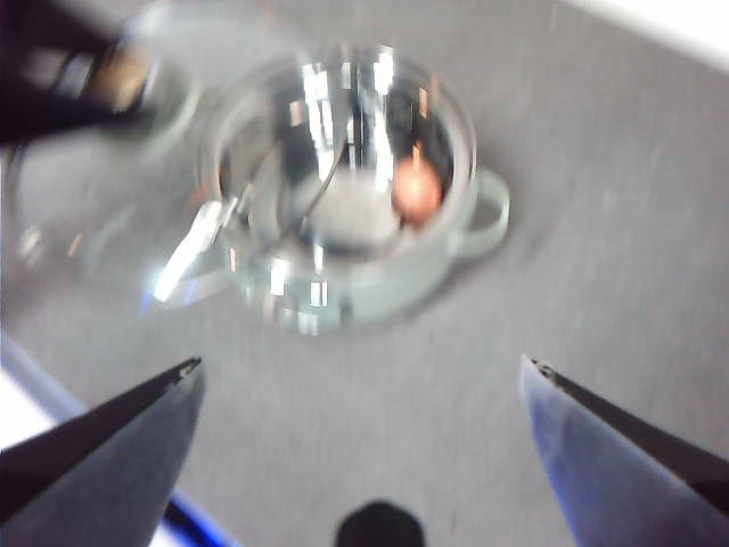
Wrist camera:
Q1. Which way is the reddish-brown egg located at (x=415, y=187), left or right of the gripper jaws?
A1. Right

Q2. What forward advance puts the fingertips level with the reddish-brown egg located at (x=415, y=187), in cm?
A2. 37.0 cm

